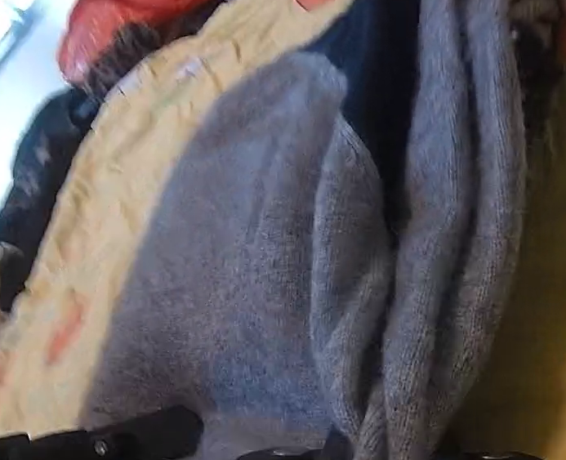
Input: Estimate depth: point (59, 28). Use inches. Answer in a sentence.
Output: The camera is separated from point (59, 28) by 89.4 inches.
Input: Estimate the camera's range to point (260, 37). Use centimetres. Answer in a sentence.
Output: The estimated depth of point (260, 37) from the camera is 52.4 centimetres.
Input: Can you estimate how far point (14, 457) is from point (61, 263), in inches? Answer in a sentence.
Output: Point (14, 457) lies at a distance from point (61, 263) of about 19.8 inches.
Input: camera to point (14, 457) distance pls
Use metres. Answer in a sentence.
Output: Point (14, 457) lies at roughly 0.184 metres from the camera.
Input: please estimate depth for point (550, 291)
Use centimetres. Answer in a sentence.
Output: From where the picture was taken, point (550, 291) is about 14.6 centimetres away.
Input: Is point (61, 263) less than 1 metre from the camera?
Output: yes
